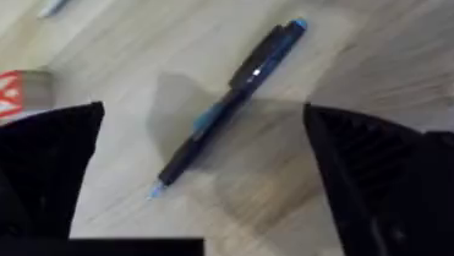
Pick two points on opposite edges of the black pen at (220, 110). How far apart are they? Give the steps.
Real size ≈ 14.7 cm
Edges: (149, 197), (298, 18)
Size in the image = √((298 − 149)² + (197 − 18)²) = 233 px
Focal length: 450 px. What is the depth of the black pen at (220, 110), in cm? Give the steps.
Depth = focal length × real size / size in the image = 450 × 14.7 / 233 = 28.4 cm
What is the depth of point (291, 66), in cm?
26.6
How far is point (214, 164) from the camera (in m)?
0.279
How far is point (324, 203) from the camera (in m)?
0.253
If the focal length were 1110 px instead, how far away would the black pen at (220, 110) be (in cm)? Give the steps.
Depth = focal length × real size / size in the image = 1110 × 14.7 / 233 = 70.0 cm
